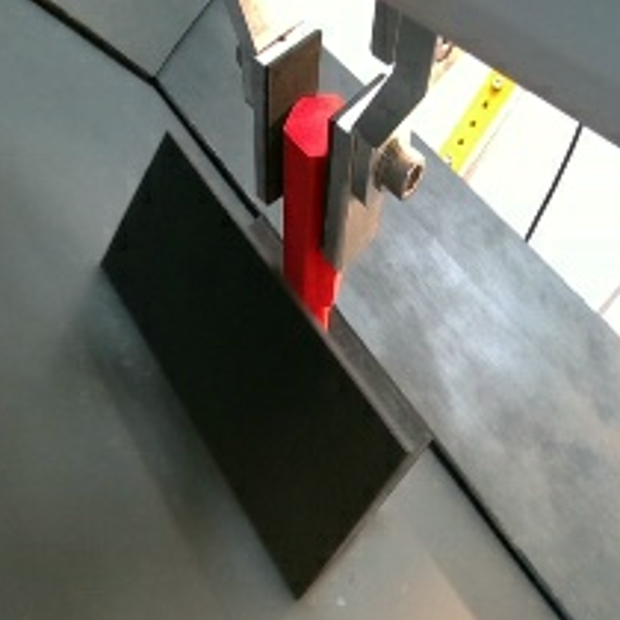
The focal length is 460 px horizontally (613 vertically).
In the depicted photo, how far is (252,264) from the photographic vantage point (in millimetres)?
149

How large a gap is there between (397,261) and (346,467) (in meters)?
0.300

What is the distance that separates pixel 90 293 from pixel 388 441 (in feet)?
0.357

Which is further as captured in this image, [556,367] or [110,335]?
[556,367]

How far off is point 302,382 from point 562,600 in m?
0.271

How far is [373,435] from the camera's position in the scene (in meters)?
0.131

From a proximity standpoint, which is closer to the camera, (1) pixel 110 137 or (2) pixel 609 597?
(1) pixel 110 137

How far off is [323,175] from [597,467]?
0.330 m

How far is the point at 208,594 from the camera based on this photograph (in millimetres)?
114

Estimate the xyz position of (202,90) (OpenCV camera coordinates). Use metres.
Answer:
(-0.115, -0.176, 0.484)

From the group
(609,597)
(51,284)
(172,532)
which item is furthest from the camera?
(609,597)

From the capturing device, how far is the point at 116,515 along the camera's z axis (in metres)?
0.109

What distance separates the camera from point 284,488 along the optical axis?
0.461 ft

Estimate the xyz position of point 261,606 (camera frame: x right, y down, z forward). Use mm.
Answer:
(-13, 60, 125)

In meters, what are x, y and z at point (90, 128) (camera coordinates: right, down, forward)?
(-0.131, -0.081, 0.266)

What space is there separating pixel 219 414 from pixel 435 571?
0.131 m

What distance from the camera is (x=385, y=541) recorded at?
20.2 cm

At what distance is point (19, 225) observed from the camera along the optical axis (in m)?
0.154

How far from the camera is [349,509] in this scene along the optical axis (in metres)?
0.133

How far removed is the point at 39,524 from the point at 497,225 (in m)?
0.443

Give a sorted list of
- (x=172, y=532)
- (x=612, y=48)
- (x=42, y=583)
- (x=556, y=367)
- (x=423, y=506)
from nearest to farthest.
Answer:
1. (x=612, y=48)
2. (x=42, y=583)
3. (x=172, y=532)
4. (x=423, y=506)
5. (x=556, y=367)

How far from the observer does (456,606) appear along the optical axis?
0.695ft

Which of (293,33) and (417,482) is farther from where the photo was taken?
(417,482)
